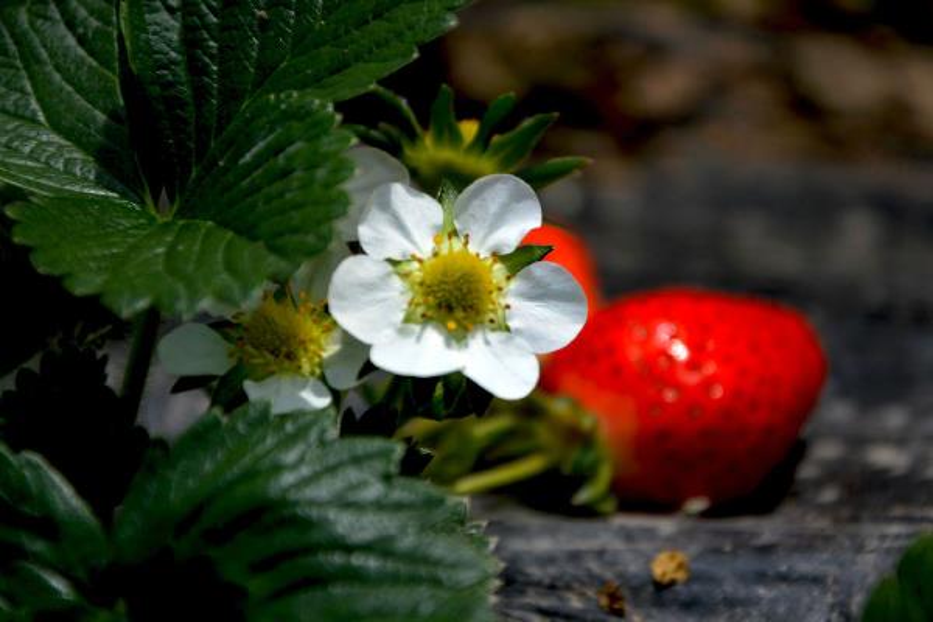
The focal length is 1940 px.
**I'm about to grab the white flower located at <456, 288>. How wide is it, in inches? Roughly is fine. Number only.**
1

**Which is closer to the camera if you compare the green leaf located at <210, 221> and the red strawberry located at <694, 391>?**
green leaf

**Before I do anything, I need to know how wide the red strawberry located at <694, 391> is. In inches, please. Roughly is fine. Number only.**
1

